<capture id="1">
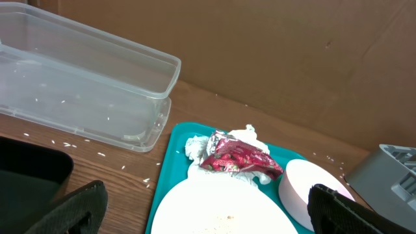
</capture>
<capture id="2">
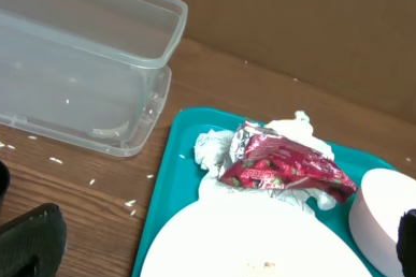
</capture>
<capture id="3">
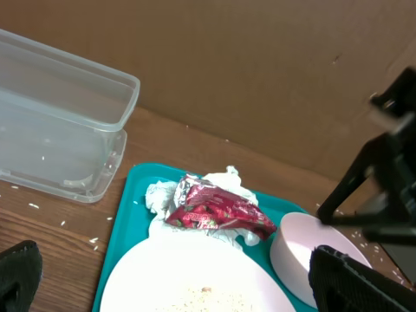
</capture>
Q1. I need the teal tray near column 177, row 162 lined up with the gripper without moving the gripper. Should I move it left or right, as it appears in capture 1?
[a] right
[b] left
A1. a

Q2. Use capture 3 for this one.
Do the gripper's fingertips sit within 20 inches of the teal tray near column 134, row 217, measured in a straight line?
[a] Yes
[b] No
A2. a

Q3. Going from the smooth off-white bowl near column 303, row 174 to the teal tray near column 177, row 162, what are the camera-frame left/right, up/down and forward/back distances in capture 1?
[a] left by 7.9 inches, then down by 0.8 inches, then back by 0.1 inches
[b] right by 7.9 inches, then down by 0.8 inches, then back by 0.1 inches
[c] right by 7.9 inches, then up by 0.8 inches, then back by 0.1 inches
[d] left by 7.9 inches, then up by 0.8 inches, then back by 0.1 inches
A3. d

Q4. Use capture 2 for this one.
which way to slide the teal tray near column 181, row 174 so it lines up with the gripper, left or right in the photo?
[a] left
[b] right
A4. b

